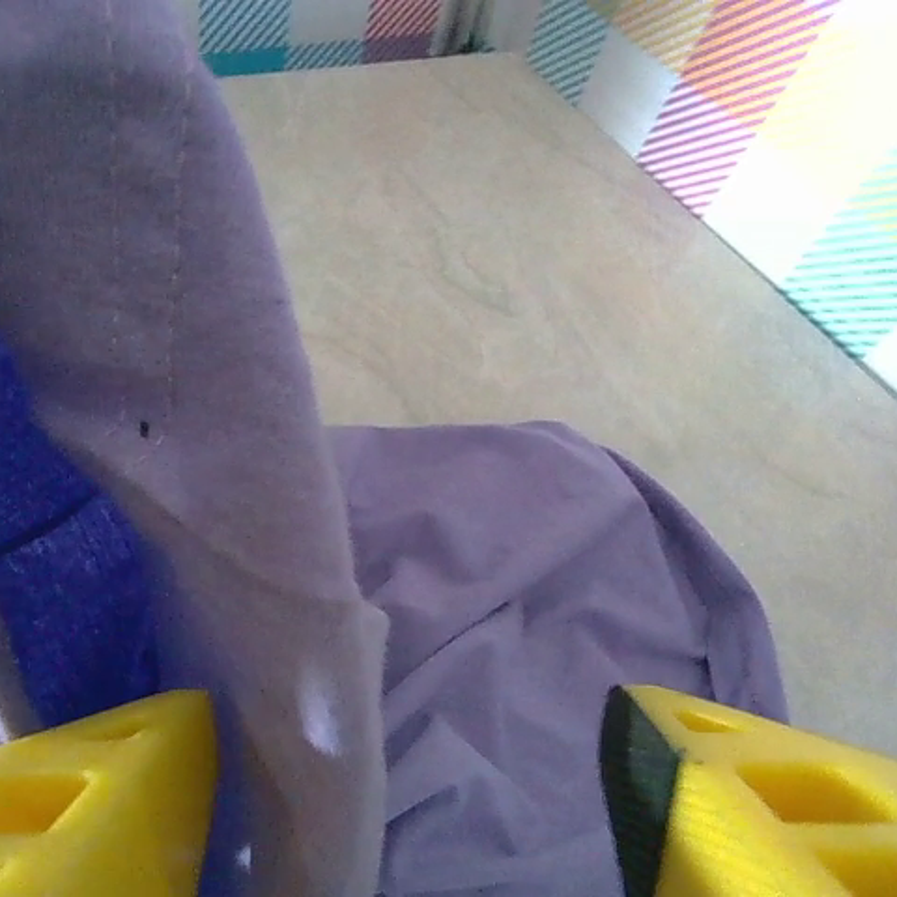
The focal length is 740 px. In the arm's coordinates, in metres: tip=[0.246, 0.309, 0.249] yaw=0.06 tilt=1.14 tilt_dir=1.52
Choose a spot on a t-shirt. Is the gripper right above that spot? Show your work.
T-shirt: pixel (184, 374)
Spot straight below the gripper: below the image
Offset right in the image ≈ -0.032 m
Offset up in the image ≈ 0.022 m
Image right, in the arm's axes = (cos(yaw), sin(yaw)) = (cos(0.06), sin(0.06)) = (0.998, 0.060)
Image up, in the arm's axes = (-sin(yaw), cos(yaw)) = (-0.060, 0.998)
Move = offset right * image right + offset up * image up = -0.032 * (0.998, 0.060) + 0.022 * (-0.060, 0.998) = (-0.033, 0.020) m
Target = tip + move = (0.246, 0.309) + (-0.033, 0.020) = (0.213, 0.329) m
Length of the move = sqrt((-0.033)^2 + 0.020^2) = 0.039 m
Lined up (within 0.02 m)? 0.039 >= 0.02, so no
